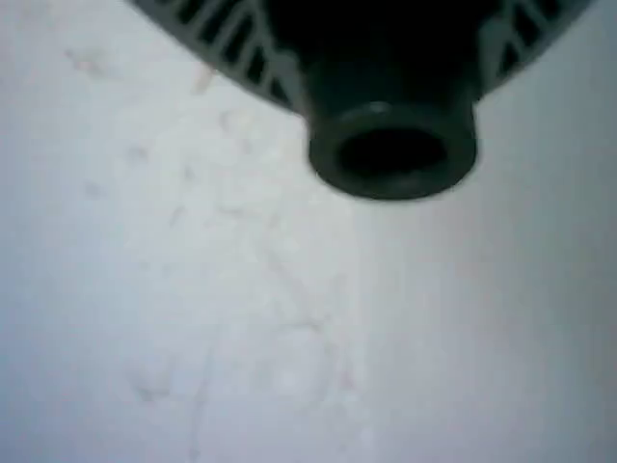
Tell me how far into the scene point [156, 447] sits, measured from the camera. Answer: 8.9in
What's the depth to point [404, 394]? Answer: 8.5in
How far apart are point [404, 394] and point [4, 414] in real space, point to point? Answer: 8.6in
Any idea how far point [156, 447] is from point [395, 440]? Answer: 4.9in
